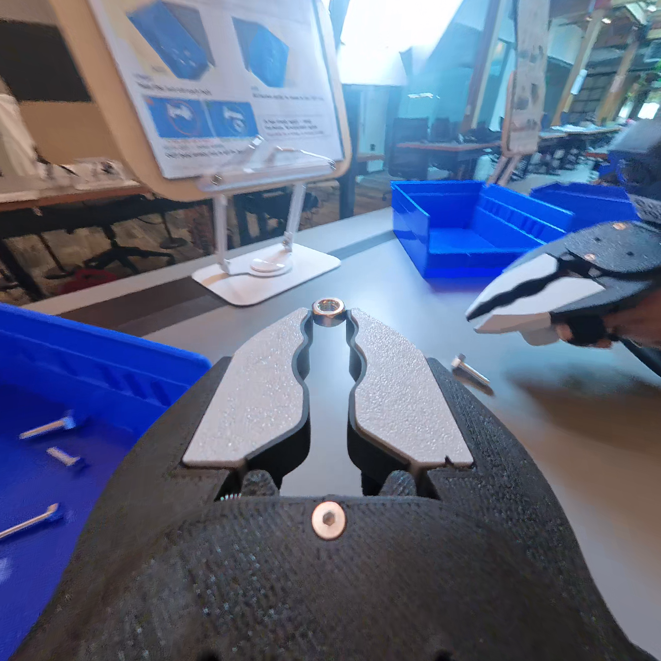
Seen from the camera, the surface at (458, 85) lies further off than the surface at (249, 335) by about 453.4 centimetres.
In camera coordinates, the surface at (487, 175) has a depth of 444.8 centimetres.
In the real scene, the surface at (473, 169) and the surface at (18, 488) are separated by 448.7 centimetres, point to point.
